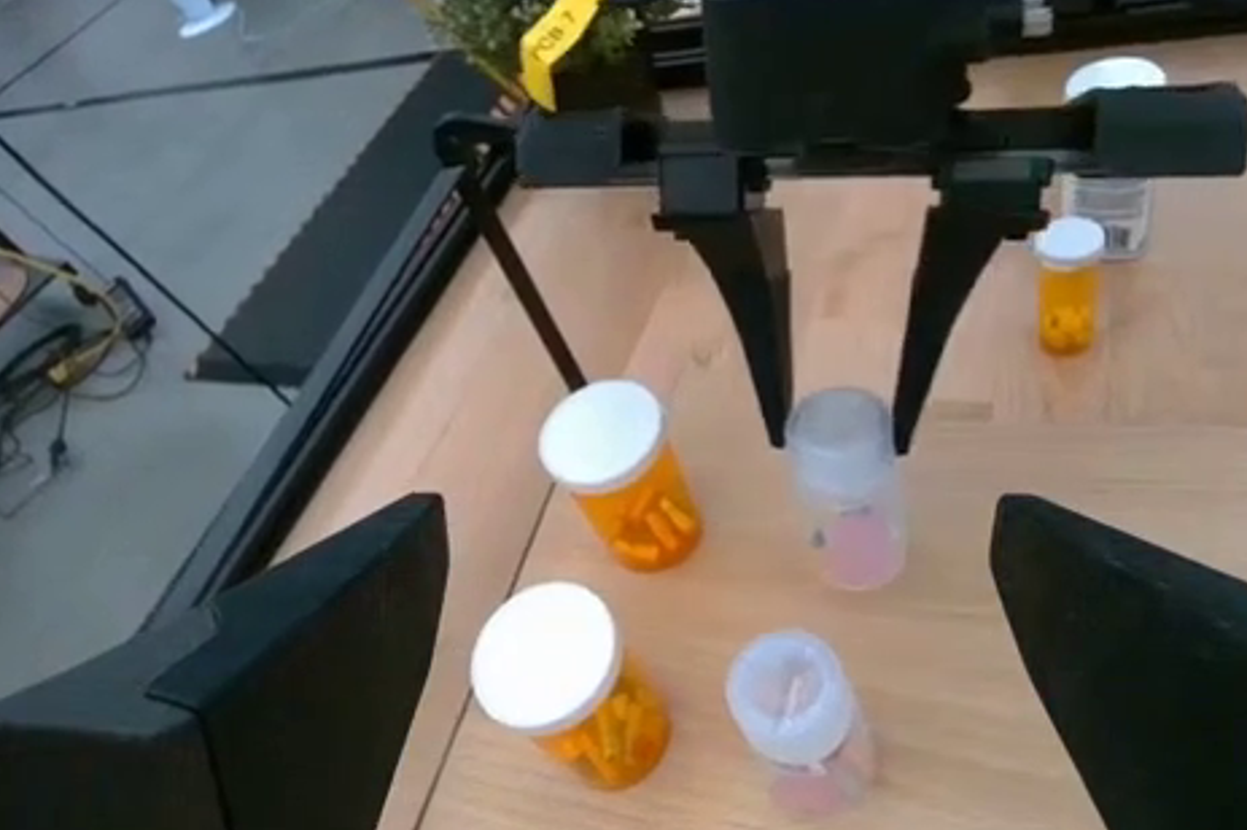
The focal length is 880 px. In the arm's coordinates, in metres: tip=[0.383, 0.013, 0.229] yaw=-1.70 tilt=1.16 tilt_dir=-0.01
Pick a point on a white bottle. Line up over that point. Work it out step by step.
White bottle: at (1100, 198)
Going straight down, the gripper lands: below the image
Gap right in the image ≈ 0.158 m
Gap up in the image ≈ 0.276 m
Image right, in the arm's axes = (cos(yaw), sin(yaw)) = (cos(-1.70), sin(-1.70)) = (-0.129, -0.992)
Image up, in the arm's axes = (-sin(yaw), cos(yaw)) = (0.992, -0.129)
Move = gap right × image right + gap up × image up = 0.158 × (-0.129, -0.992) + 0.276 × (0.992, -0.129) = (0.253, -0.192) m
New position = tip + move = (0.383, 0.013) + (0.253, -0.192) = (0.636, -0.179) m
Length of the move = √(0.253² + (-0.192)²) = 0.318 m
Lined up already (within 0.02 m)? 0.318 ≥ 0.02, so no
